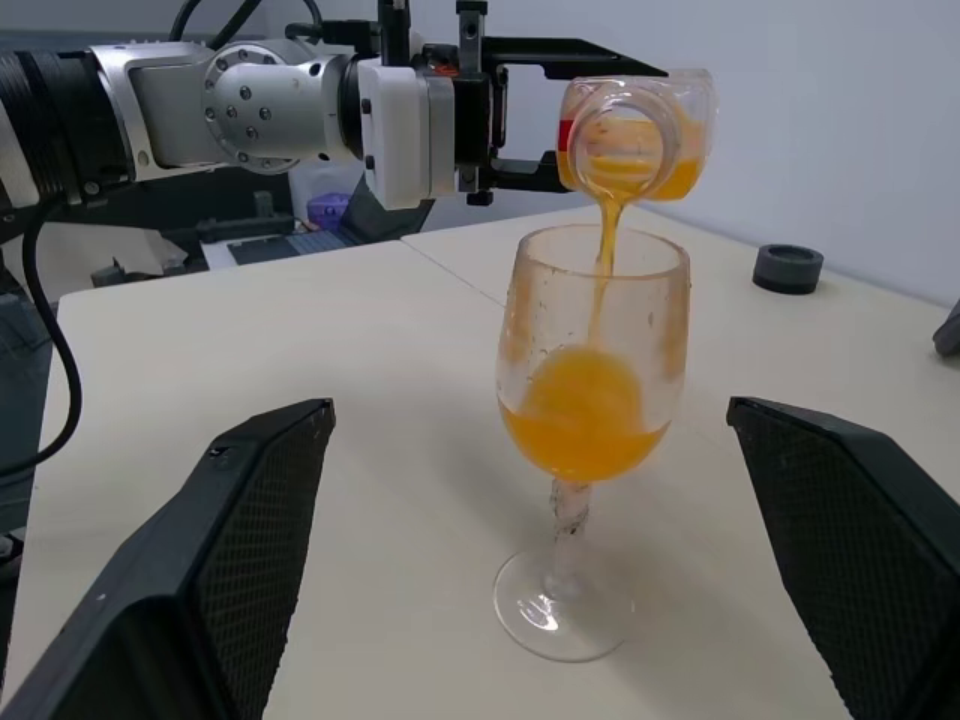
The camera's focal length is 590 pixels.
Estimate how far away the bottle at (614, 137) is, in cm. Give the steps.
Actual size ≈ 5.0 cm
Edge pixels: (558, 139), (711, 134)
Apparent size = √((711 − 558)² + (139 − 134)²) = 153 px
Distance = focal length × actual size ÷ apparent size = 590 × 5.0 ÷ 153 = 19.3 cm
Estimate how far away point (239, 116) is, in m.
0.261
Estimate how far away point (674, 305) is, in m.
0.193
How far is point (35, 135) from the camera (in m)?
0.240
